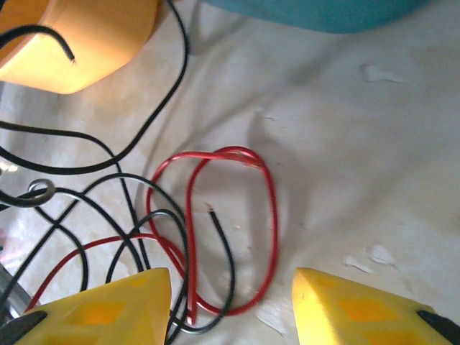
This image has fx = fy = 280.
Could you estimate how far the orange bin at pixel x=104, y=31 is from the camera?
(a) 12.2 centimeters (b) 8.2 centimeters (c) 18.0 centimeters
c
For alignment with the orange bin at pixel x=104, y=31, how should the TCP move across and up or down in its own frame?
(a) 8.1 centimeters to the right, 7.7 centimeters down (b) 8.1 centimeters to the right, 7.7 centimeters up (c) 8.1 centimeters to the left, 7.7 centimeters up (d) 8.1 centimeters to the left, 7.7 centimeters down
c
